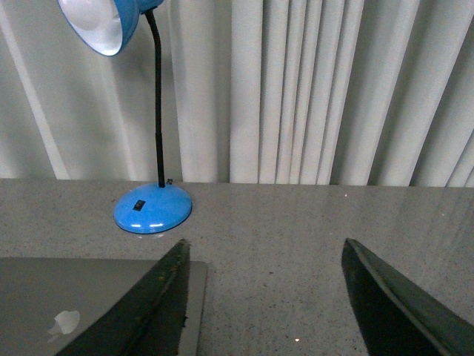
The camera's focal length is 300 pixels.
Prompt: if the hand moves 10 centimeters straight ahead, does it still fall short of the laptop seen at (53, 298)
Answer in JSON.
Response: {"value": true}

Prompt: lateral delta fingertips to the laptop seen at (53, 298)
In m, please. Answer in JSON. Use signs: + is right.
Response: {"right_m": -0.24}

